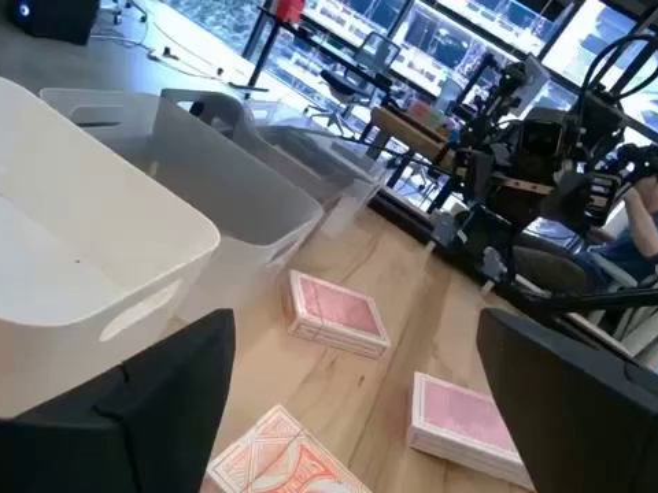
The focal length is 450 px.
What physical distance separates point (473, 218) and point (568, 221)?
0.670 ft

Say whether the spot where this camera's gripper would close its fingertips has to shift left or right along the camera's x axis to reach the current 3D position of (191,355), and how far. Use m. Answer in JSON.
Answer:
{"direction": "left", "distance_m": 0.033}

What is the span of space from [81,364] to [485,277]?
609mm

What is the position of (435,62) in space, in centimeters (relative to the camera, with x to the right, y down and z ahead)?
(102.2, -177.4, 428.3)

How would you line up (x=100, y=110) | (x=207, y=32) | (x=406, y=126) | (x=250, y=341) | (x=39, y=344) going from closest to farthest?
(x=39, y=344) < (x=250, y=341) < (x=100, y=110) < (x=406, y=126) < (x=207, y=32)

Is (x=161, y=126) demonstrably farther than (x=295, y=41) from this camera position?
No

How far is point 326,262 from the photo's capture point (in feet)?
1.627

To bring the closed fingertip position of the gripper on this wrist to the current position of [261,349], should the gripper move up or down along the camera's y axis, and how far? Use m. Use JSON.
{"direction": "down", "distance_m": 0.056}

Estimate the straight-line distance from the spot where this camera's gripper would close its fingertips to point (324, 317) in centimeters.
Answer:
26.2

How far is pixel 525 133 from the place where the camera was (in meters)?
0.519

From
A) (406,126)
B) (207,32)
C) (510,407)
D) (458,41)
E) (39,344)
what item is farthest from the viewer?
(207,32)

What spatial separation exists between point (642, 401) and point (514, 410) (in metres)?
0.032

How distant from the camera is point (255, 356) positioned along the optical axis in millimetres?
317

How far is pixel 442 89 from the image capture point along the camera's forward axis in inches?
170.11

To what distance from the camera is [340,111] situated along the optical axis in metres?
4.622

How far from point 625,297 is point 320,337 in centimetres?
51.9

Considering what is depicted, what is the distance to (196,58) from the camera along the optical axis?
4.472m

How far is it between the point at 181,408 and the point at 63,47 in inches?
148.60

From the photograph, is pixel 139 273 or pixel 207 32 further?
pixel 207 32

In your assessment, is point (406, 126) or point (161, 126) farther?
point (406, 126)

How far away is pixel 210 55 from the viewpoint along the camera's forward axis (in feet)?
15.054

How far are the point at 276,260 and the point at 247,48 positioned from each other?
4.890 metres

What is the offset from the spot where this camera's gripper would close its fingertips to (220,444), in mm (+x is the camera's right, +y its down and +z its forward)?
(-69, 90, 135)

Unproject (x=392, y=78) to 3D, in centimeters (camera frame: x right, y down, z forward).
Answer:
(63.0, -166.2, 440.9)

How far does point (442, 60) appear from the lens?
4.267 meters

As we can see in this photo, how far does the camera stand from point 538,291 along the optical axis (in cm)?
70.6

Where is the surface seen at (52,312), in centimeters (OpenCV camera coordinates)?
(-16.1, 3.9, 25.5)
